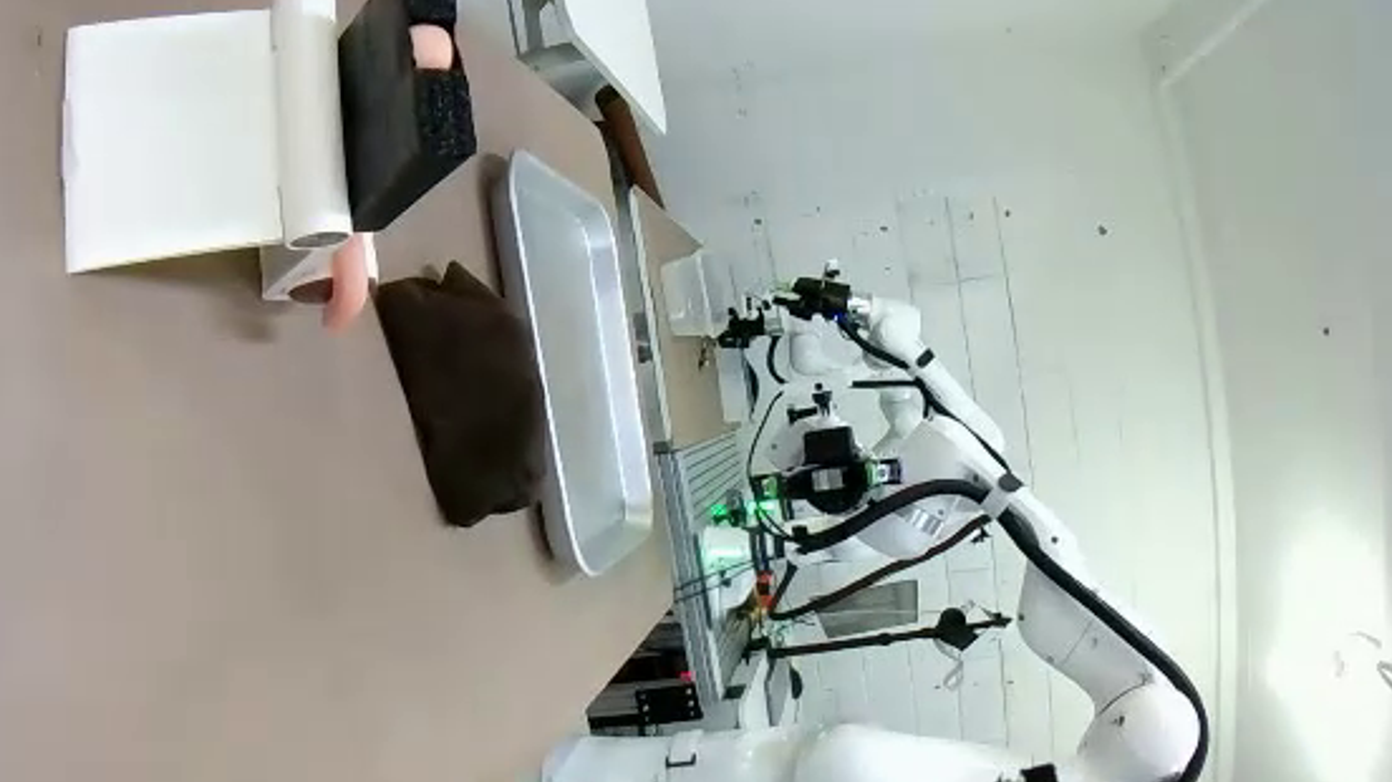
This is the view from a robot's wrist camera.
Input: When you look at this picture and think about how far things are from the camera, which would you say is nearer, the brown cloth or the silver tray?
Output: brown cloth
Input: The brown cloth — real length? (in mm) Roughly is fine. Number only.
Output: 154
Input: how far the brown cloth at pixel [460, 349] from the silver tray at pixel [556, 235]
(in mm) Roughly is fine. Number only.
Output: 350
